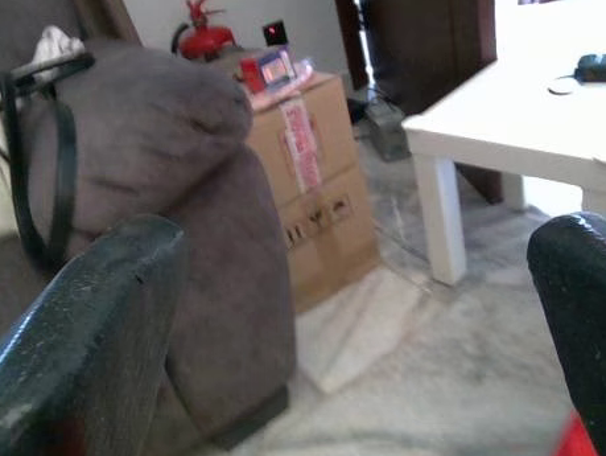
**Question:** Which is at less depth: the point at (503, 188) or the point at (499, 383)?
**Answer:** The point at (499, 383)

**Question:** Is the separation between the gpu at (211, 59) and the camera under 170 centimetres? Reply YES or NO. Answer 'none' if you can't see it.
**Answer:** none

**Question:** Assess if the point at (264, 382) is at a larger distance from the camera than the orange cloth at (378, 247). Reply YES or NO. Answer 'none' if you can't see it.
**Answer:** none

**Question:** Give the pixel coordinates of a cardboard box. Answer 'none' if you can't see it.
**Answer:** (310, 180)

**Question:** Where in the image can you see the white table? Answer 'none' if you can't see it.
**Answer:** (528, 113)

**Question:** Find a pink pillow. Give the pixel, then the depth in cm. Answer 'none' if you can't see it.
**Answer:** none

